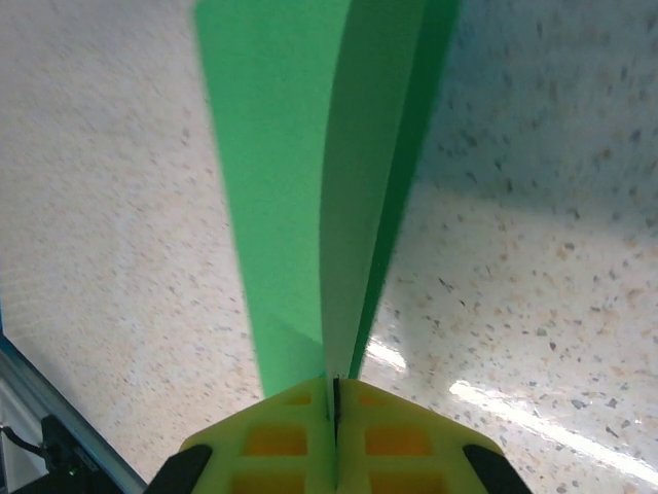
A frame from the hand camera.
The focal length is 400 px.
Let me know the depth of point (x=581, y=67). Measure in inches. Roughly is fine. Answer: approximately 5 in
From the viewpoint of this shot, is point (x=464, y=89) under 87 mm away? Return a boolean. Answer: false
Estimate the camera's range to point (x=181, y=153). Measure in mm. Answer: approximately 245 mm
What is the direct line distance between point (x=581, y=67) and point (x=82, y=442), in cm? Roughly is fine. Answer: approximately 52 cm
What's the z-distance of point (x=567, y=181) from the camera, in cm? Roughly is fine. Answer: approximately 13 cm
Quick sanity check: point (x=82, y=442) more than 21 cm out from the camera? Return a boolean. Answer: true
